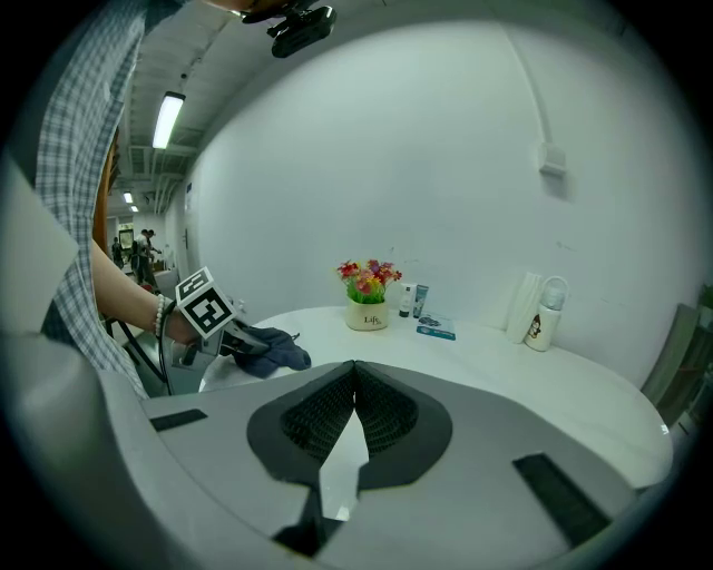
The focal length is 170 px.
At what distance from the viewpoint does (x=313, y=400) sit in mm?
68

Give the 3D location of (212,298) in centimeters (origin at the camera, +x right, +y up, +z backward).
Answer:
(-20.7, -2.4, -19.8)

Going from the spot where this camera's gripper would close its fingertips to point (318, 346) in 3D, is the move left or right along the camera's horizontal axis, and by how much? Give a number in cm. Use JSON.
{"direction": "left", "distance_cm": 8.5}

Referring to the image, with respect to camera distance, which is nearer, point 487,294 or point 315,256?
point 487,294

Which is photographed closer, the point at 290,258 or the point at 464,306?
the point at 464,306

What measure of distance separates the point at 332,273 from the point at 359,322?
13.46 inches

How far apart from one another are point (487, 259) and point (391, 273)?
323 millimetres

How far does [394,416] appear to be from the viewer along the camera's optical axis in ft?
0.228

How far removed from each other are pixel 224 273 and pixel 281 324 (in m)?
1.371

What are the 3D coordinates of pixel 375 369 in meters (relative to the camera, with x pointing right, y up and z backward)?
(0.012, -0.053, -0.096)

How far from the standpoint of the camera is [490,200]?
41.1 centimetres

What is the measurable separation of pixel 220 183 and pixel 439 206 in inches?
72.27

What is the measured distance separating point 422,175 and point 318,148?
502 mm

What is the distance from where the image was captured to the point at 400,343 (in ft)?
1.351

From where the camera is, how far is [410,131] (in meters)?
0.467

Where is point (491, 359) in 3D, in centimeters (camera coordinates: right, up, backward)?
(33.7, -19.2, -33.3)

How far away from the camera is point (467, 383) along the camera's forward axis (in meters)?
0.272

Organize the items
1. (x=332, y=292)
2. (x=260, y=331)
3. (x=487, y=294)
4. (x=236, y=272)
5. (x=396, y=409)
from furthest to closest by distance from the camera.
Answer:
(x=236, y=272) → (x=332, y=292) → (x=487, y=294) → (x=260, y=331) → (x=396, y=409)

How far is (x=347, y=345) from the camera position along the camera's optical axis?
1.293ft

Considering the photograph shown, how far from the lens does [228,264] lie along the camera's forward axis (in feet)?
4.146

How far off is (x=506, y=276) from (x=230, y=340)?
72.2cm

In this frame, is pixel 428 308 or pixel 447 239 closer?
pixel 447 239

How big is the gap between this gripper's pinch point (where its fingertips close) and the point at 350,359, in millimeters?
267

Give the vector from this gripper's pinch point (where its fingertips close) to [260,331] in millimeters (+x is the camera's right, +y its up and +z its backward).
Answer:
(-190, -47, -204)

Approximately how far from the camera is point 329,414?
0.078 m

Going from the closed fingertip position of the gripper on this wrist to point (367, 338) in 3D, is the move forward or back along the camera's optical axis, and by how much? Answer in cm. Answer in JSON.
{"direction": "forward", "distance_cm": 31.9}

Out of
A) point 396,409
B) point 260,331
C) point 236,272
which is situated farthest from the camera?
point 236,272
